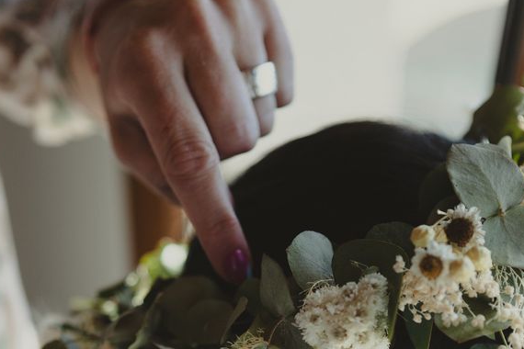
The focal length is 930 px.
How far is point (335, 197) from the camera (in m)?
0.292
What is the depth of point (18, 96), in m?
0.533
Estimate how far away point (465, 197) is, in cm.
26.4
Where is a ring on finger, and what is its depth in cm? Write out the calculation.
Pixel: (261, 80)
Endpoints: (251, 97), (271, 61)
Size in pixels = √((271 - 251)² + (97 - 61)²) = 41 px
Actual size ≈ 1.6 cm
Depth = focal length × actual size / size in pixels = 930 × 1.6 / 41 = 36.3 cm
